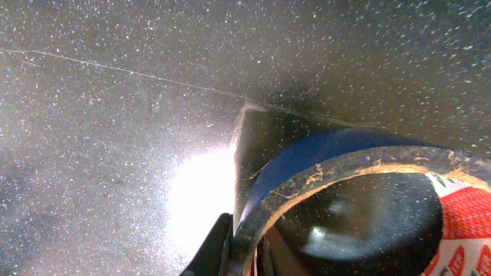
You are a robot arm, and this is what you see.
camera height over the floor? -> roughly 11.5 cm
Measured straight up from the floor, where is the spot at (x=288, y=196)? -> roughly 5.1 cm
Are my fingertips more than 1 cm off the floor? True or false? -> true
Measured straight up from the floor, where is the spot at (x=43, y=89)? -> roughly 0.0 cm
